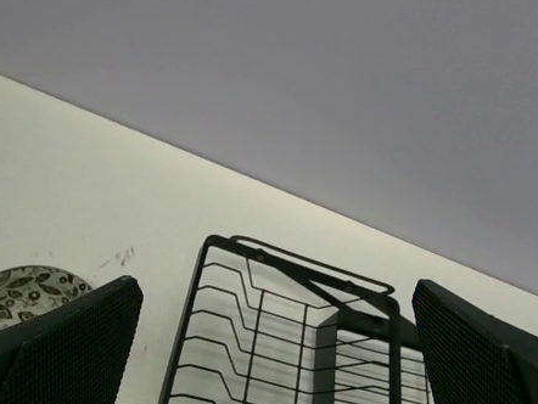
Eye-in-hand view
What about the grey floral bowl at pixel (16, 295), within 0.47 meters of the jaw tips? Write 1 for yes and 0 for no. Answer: 1
